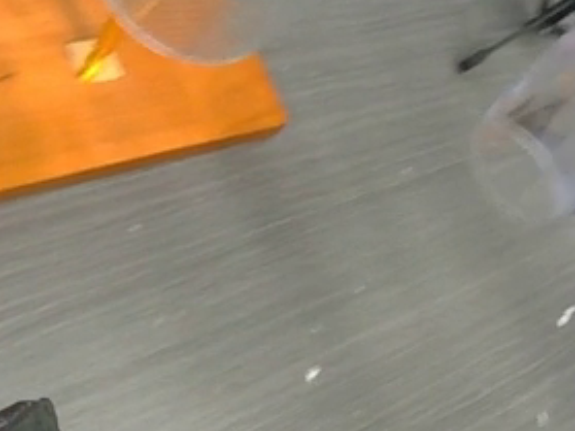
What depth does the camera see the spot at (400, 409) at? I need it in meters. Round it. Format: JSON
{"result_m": 0.54}

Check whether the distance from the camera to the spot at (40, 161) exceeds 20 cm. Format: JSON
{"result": true}

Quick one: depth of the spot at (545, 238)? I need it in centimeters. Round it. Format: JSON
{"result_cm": 67}

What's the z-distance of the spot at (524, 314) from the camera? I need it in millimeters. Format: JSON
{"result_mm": 624}

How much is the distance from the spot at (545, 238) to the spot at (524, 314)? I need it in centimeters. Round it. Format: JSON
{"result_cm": 7}

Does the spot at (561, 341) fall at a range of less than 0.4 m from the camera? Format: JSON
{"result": false}

